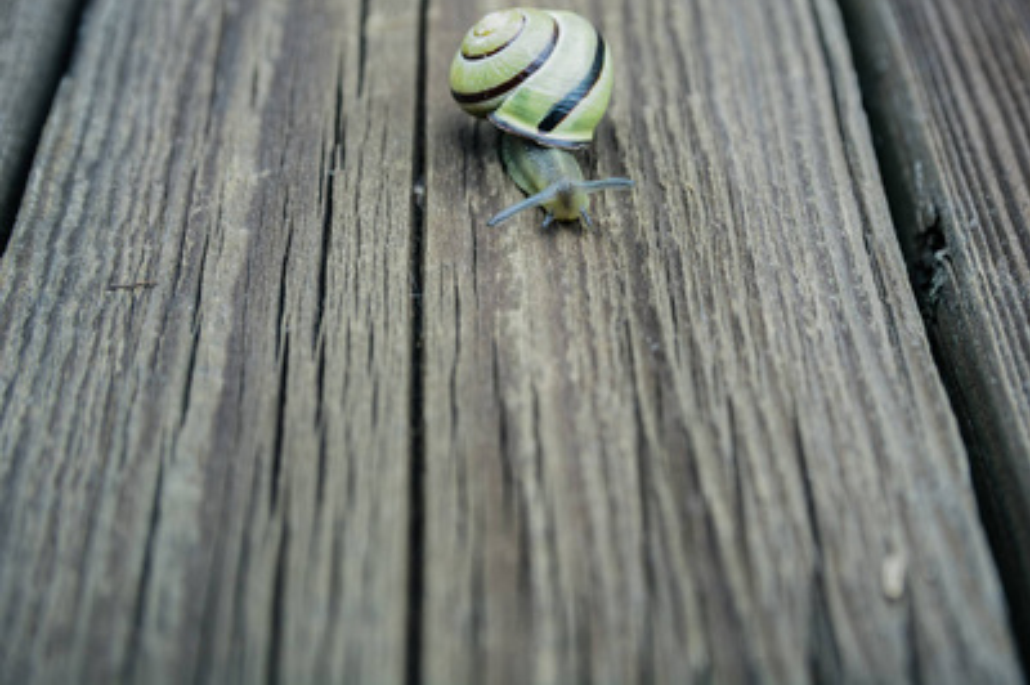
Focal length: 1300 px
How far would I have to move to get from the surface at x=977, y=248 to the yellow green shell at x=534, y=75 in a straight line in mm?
Around 62 millimeters.

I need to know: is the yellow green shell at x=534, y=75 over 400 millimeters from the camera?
No.

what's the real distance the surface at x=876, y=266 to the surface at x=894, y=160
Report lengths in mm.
Around 23 millimeters.

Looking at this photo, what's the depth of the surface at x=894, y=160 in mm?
Around 178 millimeters.

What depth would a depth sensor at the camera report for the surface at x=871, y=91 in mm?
Around 186 millimeters.

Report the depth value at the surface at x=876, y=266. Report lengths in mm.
Around 162 millimeters.

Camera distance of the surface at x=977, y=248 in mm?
Around 165 millimeters.

